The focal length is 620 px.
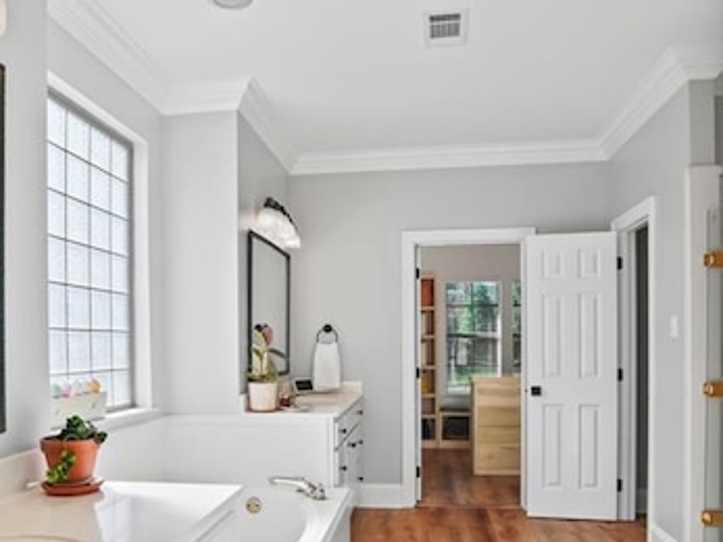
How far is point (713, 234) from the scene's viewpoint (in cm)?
310

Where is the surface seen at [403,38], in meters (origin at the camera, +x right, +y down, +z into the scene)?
(0.18, -1.04, 2.93)

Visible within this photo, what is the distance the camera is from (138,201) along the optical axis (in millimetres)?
3207

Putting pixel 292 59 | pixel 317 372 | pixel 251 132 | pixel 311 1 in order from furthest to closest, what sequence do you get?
1. pixel 317 372
2. pixel 251 132
3. pixel 292 59
4. pixel 311 1

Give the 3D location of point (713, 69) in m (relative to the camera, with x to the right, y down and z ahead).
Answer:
(1.68, -0.95, 3.17)

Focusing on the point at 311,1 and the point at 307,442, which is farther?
the point at 307,442

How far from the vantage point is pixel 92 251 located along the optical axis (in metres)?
2.78

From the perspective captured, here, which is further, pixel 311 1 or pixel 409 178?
pixel 409 178

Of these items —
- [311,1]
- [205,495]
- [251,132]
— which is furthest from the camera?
[251,132]

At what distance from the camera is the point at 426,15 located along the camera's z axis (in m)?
2.75

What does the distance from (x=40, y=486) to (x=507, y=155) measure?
154 inches

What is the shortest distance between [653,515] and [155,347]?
295 cm

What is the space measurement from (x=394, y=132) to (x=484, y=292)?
3615 mm

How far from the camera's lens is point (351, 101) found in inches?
144

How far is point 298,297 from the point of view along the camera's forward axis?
4672 mm

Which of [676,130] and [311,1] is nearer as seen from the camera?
[311,1]

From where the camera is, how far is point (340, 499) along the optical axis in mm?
2847

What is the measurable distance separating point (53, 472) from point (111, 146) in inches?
80.5

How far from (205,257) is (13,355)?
1.86 m

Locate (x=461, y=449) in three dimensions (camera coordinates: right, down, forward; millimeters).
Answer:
(1114, 2007, 6765)

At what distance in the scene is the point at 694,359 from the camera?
307 cm

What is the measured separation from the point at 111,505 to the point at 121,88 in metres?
2.27

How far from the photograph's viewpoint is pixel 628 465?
4131 millimetres
